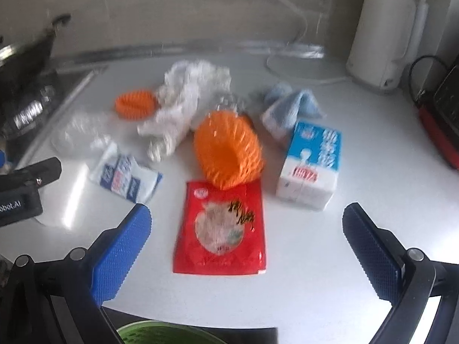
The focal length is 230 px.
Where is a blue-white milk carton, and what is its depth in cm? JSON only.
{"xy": [313, 166], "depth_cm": 25.3}
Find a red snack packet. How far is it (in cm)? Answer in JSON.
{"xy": [221, 229], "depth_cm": 23.2}
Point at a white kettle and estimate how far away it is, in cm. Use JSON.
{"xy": [382, 40], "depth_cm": 39.5}
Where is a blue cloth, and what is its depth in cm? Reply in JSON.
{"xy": [290, 108], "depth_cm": 30.2}
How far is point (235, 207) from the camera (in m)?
0.251
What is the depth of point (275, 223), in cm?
24.5
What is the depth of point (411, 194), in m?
0.270
